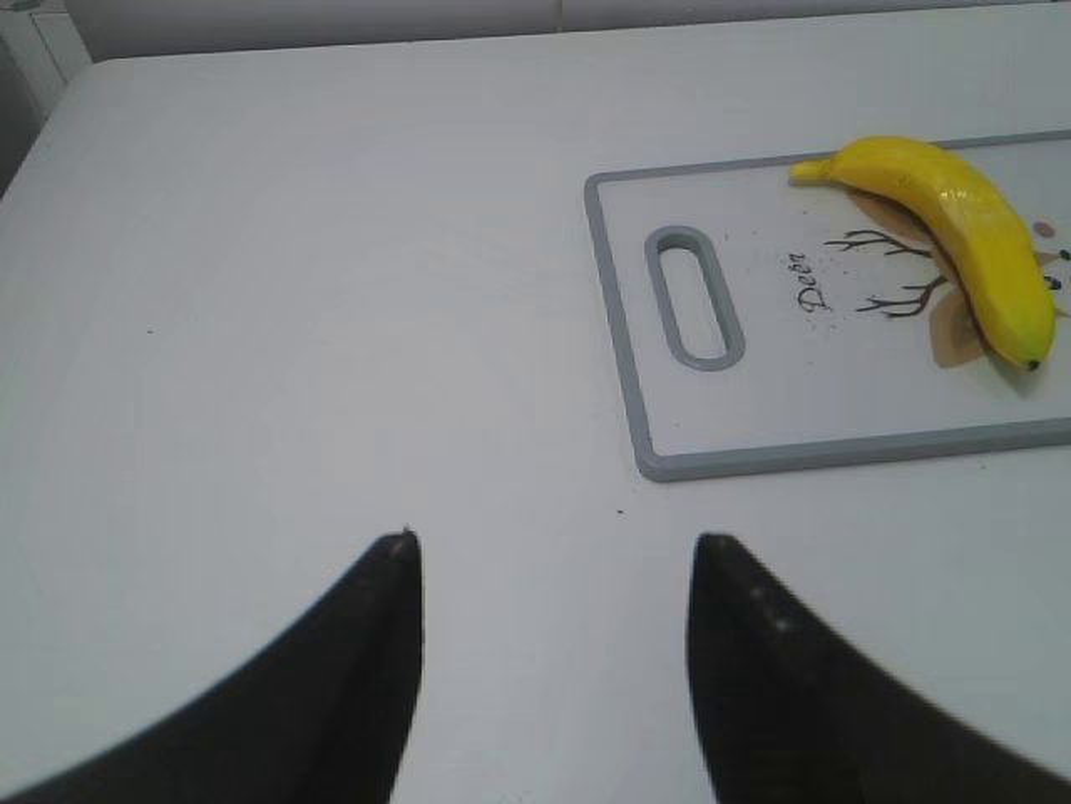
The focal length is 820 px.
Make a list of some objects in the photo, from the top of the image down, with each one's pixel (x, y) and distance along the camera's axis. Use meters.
yellow banana: [991, 250]; 0.424 m
white cutting board: [839, 364]; 0.418 m

